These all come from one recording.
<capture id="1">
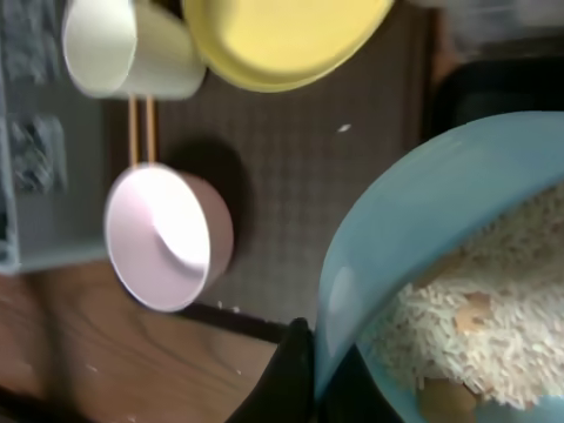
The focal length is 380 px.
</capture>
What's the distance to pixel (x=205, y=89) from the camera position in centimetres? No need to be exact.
roughly 33 centimetres
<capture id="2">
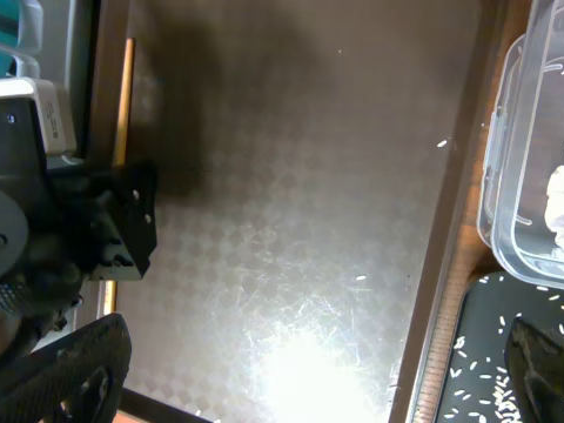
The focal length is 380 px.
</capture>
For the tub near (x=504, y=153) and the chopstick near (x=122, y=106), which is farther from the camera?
the chopstick
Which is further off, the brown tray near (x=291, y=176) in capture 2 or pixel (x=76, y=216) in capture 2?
the brown tray near (x=291, y=176) in capture 2
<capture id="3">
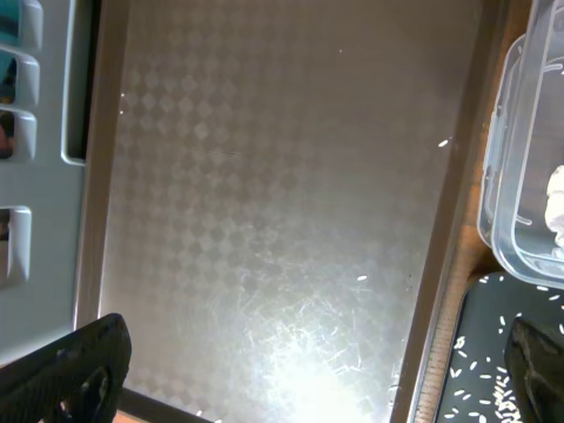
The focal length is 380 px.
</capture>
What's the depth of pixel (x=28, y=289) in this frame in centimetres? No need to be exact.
roughly 32 centimetres
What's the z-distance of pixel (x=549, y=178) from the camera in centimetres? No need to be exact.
roughly 22 centimetres
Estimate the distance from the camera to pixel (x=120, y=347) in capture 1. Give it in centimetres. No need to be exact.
roughly 44 centimetres
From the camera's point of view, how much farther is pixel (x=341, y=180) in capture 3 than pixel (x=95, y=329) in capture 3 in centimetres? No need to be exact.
roughly 18 centimetres
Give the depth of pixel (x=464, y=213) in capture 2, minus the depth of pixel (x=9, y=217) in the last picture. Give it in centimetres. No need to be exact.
-6 centimetres
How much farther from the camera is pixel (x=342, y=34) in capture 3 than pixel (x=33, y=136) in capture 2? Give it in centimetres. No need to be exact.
5 centimetres
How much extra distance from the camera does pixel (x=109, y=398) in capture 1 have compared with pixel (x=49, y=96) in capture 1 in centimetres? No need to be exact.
roughly 12 centimetres
